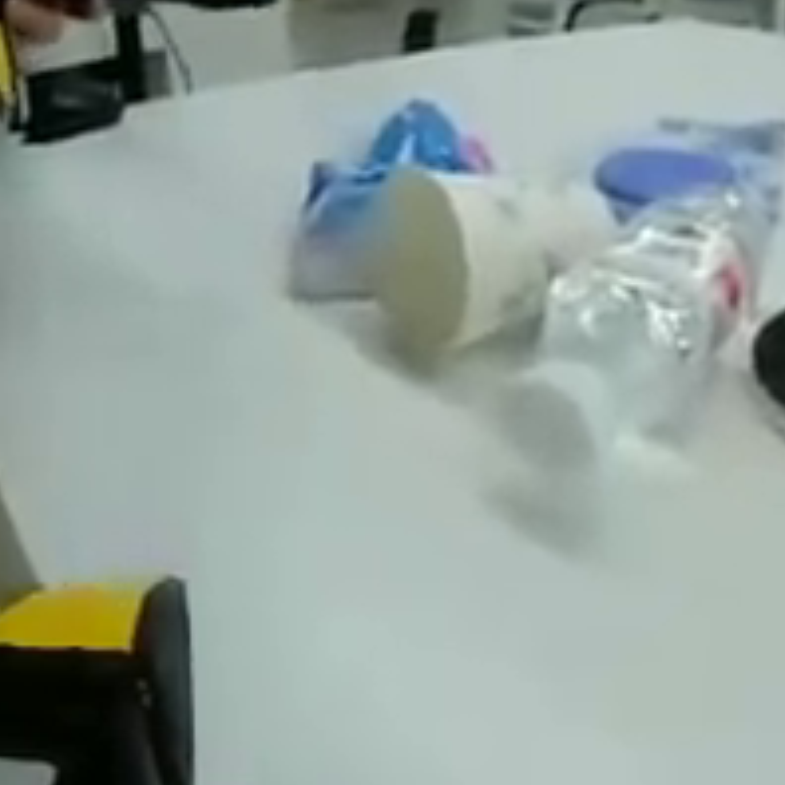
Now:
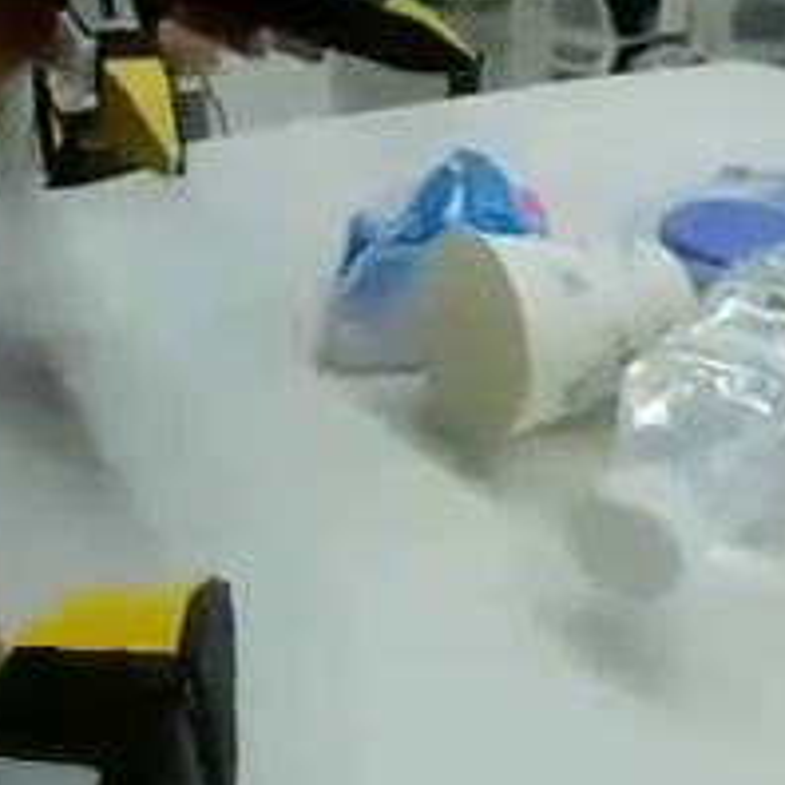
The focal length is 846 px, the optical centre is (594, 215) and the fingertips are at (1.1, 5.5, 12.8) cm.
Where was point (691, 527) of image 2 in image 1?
[603, 418]
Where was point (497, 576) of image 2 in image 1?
[438, 469]
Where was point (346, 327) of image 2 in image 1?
[310, 259]
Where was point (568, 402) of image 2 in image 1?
[502, 317]
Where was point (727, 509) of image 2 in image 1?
[634, 406]
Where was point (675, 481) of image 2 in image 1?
[589, 377]
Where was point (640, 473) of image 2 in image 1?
[558, 369]
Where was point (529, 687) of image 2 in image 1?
[465, 552]
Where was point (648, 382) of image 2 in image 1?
[568, 295]
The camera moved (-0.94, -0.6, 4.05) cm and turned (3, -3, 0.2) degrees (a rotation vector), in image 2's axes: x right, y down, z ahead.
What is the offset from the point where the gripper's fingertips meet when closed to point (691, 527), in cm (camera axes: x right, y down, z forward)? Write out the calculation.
In image 1: (603, 418)
Lens distortion: too large to triangulate
Depth by eye: about 18.9 cm
Right of the camera: about 2.3 cm
Down from the camera: about 7.4 cm
From the fingertips = (right, down, depth) - fingertips = (2.3, 7.4, 18.9) - (1.1, 5.5, 12.8) = (1.2, 1.9, 6.1) cm
Between the fingers? no
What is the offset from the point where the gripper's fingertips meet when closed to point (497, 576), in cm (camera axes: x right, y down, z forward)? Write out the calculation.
In image 1: (438, 469)
Lens distortion: too large to triangulate
Depth by eye: about 21.7 cm
Right of the camera: about -2.7 cm
Down from the camera: about 10.0 cm
From the fingertips = (right, down, depth) - fingertips = (-2.7, 10.0, 21.7) - (1.1, 5.5, 12.8) = (-3.8, 4.5, 8.9) cm
Between the fingers? no
